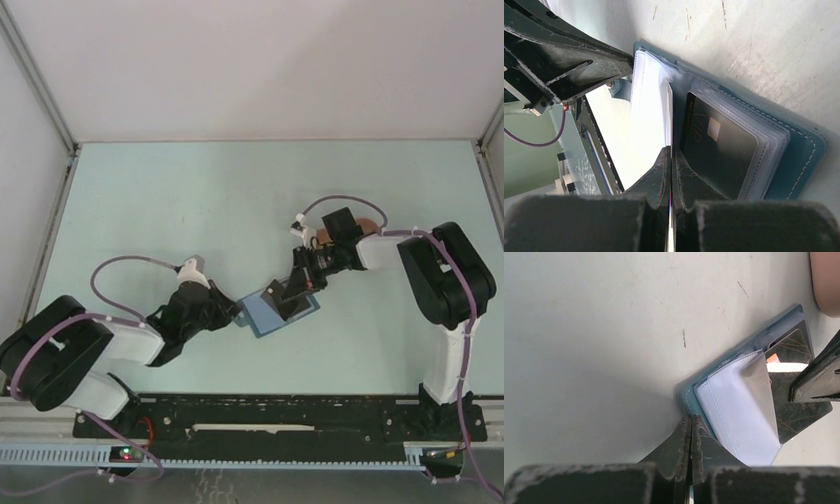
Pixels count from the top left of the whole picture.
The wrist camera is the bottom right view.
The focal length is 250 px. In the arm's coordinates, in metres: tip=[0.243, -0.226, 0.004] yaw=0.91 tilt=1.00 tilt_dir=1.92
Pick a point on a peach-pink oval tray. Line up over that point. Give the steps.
Peach-pink oval tray: pixel (835, 283)
Going straight down, the gripper lands at: (687, 419)
Gap right in the picture ≈ 0.161 m
Gap up in the picture ≈ 0.110 m
Picture right, in the arm's axes = (cos(yaw), sin(yaw)) = (cos(0.91), sin(0.91)) = (0.614, 0.790)
Picture up, in the arm's axes = (-sin(yaw), cos(yaw)) = (-0.790, 0.614)
Move = gap right * picture right + gap up * picture up = 0.161 * (0.614, 0.790) + 0.110 * (-0.790, 0.614) = (0.012, 0.195) m
Goal = tip + move = (0.243, -0.226) + (0.012, 0.195) = (0.255, -0.031) m
Length of the move = sqrt(0.012^2 + 0.195^2) = 0.195 m
Already lined up (within 0.02 m)? 0.195 >= 0.02, so no
